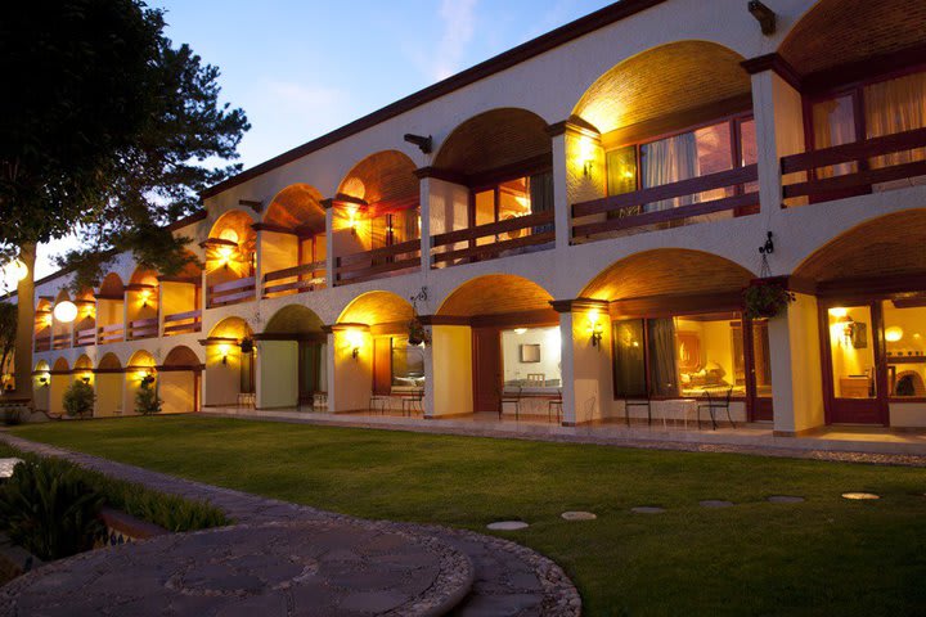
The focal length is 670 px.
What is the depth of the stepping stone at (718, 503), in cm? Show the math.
Edge pixels: (699, 503), (733, 504)
Physical size ≈ 39.4 cm
Apparent size = √((733 − 699)² + (504 − 503)²) = 34 px
Distance = focal length × physical size / apparent size = 670 × 39.4 / 34 = 776.4 cm
